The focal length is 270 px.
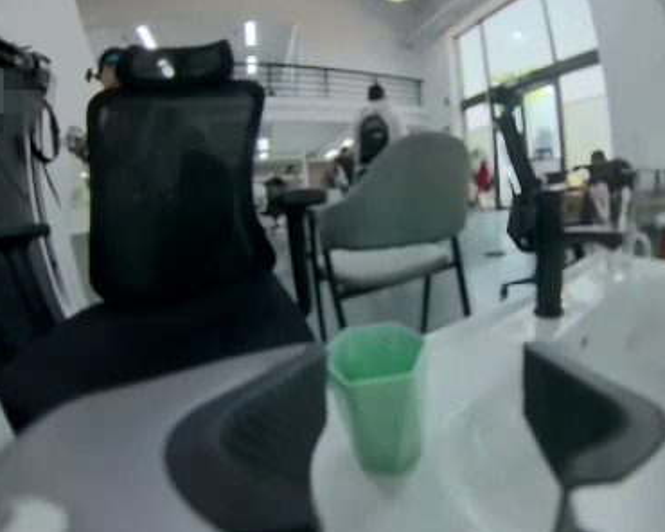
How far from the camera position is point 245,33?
4.127m

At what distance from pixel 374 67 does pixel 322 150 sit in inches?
94.53

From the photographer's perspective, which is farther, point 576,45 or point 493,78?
point 493,78

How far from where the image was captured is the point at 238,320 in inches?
20.21

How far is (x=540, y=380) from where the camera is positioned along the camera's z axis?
2.42 inches

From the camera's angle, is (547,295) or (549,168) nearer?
(547,295)

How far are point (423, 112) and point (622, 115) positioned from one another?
4.683 metres

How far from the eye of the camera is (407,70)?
212.86 inches

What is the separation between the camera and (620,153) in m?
1.979

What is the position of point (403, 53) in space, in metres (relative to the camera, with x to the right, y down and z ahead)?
(1.431, -5.220, 5.243)

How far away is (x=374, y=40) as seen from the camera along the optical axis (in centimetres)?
492.0

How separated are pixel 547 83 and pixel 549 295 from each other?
5063 mm

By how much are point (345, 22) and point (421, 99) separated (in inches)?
104.15

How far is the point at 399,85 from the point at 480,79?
2.022 meters

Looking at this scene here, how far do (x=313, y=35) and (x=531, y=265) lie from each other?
5.874 m

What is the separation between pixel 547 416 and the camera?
0.058 metres

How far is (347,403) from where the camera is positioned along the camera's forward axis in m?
0.163

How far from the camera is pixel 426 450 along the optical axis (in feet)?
0.604

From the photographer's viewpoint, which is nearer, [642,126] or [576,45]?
[642,126]

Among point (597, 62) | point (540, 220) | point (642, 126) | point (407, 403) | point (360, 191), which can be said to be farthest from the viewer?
point (597, 62)

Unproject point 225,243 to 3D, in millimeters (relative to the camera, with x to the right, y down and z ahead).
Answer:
(-268, -50, 700)

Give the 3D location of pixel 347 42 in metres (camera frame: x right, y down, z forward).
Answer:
(0.012, -4.797, 4.765)

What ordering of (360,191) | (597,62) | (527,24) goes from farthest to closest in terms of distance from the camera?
1. (527,24)
2. (597,62)
3. (360,191)
